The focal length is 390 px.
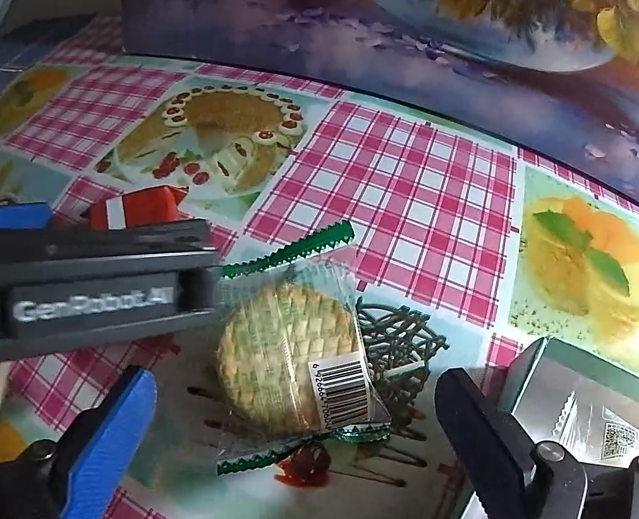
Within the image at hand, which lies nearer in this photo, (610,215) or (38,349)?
(38,349)

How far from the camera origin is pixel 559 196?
0.674 ft

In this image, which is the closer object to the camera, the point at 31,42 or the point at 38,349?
the point at 38,349

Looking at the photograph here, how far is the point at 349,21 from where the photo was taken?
0.225 m

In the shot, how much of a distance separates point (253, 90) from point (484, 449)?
25.7 cm

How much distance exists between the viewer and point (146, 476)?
123mm

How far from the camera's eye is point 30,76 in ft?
1.018

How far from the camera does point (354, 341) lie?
0.132 metres

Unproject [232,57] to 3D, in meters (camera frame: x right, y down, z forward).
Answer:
(-0.067, -0.161, 0.275)

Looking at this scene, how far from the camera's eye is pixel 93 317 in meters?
0.069

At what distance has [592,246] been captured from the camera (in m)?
0.185

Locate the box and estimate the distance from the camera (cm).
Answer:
[612,382], 11.8 cm

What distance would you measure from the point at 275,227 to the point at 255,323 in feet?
0.232

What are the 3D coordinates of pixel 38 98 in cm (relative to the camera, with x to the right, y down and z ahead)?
(-26.6, -15.6, 27.7)

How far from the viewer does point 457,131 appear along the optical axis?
0.234 metres

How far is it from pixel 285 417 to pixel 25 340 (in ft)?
0.274

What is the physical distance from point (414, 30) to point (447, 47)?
2.3cm

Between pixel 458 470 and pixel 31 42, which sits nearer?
pixel 458 470
